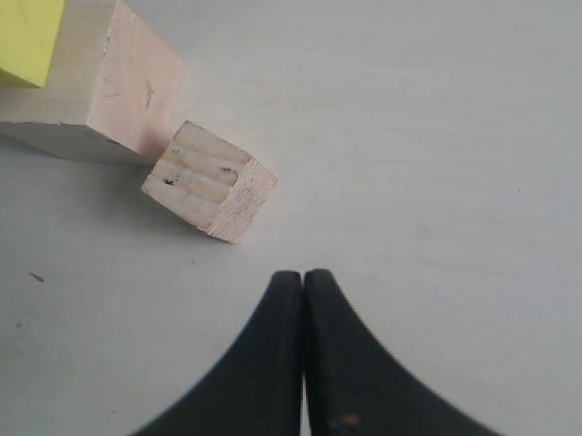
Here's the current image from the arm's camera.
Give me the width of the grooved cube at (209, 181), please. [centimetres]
My estimate is 6.7cm.
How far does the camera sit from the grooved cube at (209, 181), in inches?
The grooved cube at (209, 181) sits about 11.2in away.
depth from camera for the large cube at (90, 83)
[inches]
That's 11.3in.
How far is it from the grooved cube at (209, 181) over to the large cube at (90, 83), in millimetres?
About 86mm apart.
